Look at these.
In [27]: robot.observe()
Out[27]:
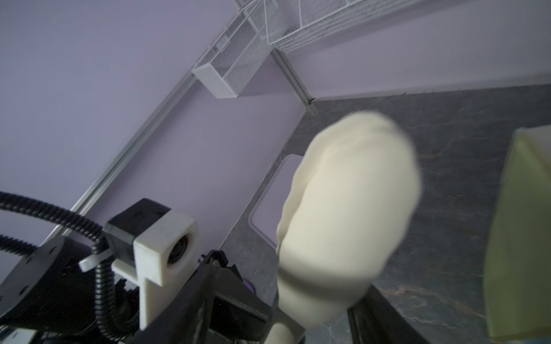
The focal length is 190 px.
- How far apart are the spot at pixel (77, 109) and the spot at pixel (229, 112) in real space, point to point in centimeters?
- 37.3 cm
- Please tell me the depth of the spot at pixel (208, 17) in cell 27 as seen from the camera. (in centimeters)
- 57.9 cm
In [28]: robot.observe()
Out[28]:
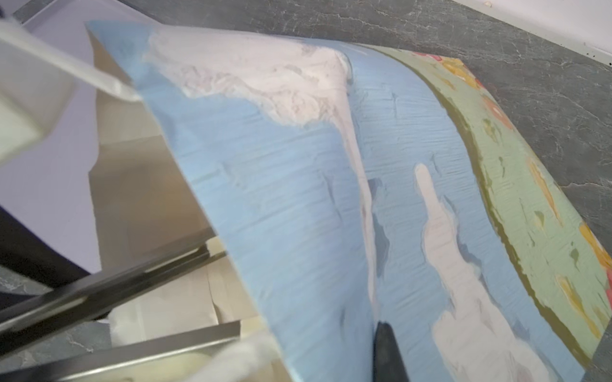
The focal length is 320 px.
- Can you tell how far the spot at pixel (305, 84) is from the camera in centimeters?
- 10.1 cm
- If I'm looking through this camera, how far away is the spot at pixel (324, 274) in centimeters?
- 7.7 cm
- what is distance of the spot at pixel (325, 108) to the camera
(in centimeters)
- 10.1 cm
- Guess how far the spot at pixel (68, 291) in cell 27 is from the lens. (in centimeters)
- 14.0 cm
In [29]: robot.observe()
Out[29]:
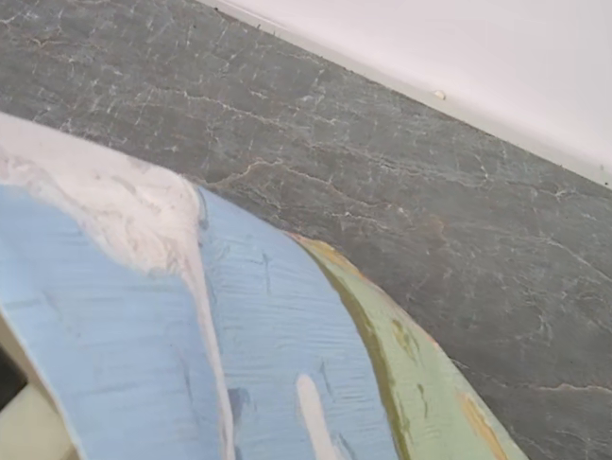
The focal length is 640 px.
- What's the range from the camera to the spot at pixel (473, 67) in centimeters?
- 56.2 cm
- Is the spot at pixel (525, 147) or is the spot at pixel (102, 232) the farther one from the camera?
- The spot at pixel (525, 147)
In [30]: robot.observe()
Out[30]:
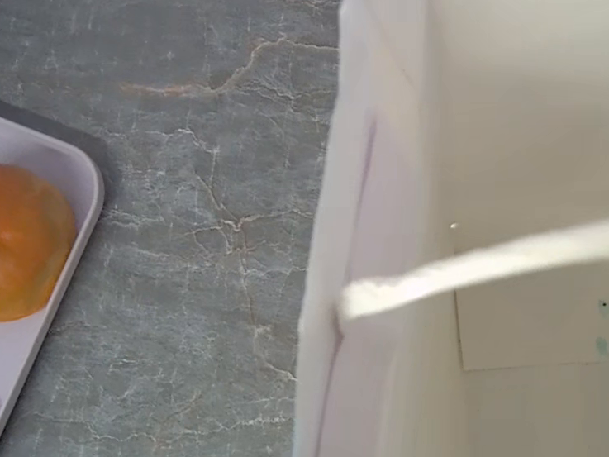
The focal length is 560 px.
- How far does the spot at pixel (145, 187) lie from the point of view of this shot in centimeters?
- 41.3 cm
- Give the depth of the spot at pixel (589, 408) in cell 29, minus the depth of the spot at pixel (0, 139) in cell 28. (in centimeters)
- 32.7 cm
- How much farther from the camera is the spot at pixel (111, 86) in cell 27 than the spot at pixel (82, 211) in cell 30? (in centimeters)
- 6.4 cm
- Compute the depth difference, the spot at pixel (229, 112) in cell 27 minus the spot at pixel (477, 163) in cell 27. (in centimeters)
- 30.9 cm
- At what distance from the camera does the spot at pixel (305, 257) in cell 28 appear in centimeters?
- 7.7 cm
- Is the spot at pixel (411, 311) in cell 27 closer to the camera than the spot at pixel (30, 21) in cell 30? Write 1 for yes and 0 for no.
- 1
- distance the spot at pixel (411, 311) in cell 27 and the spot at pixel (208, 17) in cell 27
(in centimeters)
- 80.7 cm
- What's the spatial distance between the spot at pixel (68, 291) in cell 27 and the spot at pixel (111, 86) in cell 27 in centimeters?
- 50.5 cm
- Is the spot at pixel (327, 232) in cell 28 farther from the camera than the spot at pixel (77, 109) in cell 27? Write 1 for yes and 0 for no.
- 0
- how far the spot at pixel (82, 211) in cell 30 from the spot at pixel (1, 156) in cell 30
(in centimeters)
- 7.7 cm
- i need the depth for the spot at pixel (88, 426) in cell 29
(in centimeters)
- 8.5 cm
